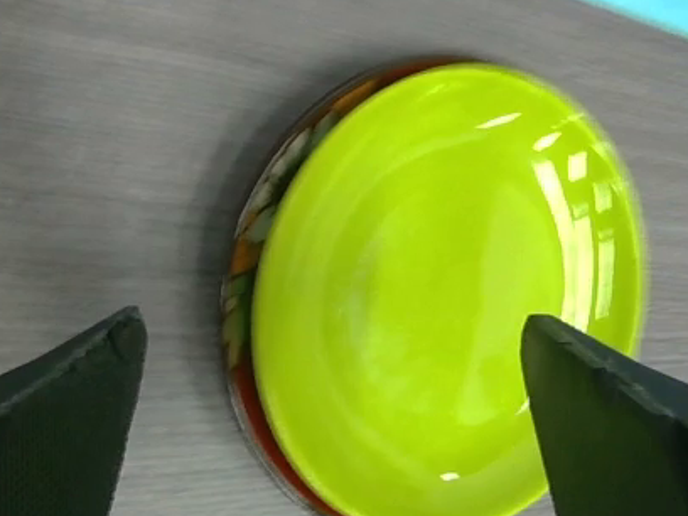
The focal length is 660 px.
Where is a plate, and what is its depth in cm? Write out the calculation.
Pixel: (466, 206)
Endpoints: (317, 493), (569, 102)
Size in the image = sqrt((569 - 317)**2 + (493 - 102)**2) = 465 px
Physical size ~ 14.7 cm
Depth = focal length * physical size / size in the image = 660 * 14.7 / 465 = 20.9 cm
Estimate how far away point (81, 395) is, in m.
0.113
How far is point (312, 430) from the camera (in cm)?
18.9
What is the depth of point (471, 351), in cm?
23.0
